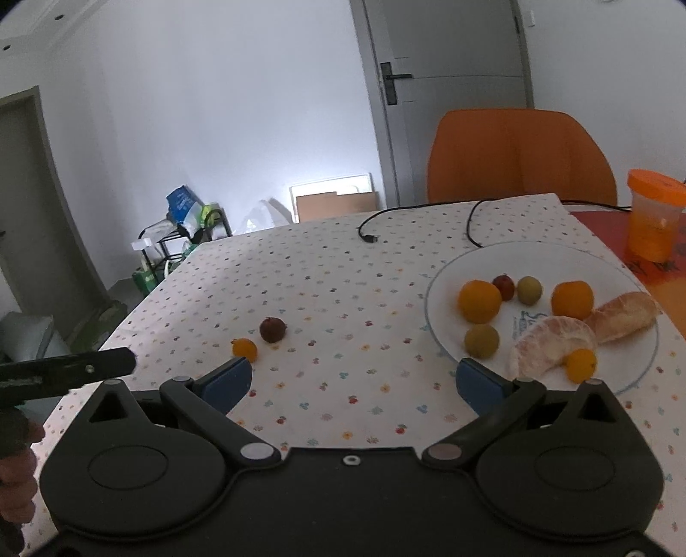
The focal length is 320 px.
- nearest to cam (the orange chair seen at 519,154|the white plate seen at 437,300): The white plate.
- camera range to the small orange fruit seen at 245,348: 0.283m.
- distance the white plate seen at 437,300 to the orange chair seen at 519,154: 0.598m.
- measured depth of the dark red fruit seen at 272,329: 0.304m.
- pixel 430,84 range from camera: 1.370m.
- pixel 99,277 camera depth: 2.084m.
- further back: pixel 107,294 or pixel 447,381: Pixel 107,294.
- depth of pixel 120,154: 1.696m.
